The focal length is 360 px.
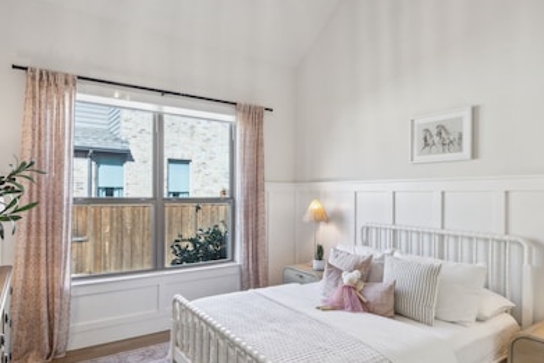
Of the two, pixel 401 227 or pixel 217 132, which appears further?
pixel 217 132

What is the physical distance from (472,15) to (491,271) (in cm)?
203

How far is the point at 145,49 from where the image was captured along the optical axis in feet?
11.7

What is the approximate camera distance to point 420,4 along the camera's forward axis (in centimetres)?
337

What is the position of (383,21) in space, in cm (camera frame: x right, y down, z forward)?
(109, -158, 368)

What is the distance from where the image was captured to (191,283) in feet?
12.5

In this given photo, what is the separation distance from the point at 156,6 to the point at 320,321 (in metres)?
3.19

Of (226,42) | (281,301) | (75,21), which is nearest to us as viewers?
(281,301)

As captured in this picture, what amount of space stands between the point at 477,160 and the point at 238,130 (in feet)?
7.77

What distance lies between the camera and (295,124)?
15.4 ft

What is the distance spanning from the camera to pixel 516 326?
8.12 ft

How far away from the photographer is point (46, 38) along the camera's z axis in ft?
10.1

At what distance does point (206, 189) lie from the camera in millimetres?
4157

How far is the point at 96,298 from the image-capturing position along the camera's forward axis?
3233 mm

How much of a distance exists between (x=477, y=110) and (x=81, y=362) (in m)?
3.85

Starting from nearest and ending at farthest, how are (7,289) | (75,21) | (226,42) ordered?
(7,289)
(75,21)
(226,42)

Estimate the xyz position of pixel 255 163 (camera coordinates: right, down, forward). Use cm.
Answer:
(-21, -20, 422)

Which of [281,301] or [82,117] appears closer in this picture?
[281,301]

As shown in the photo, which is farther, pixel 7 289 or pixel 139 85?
pixel 139 85

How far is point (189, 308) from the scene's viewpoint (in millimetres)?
2329

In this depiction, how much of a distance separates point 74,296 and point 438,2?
415cm

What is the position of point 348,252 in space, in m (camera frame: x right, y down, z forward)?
(0.66, 0.63, 3.16)

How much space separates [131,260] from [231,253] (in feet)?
3.82
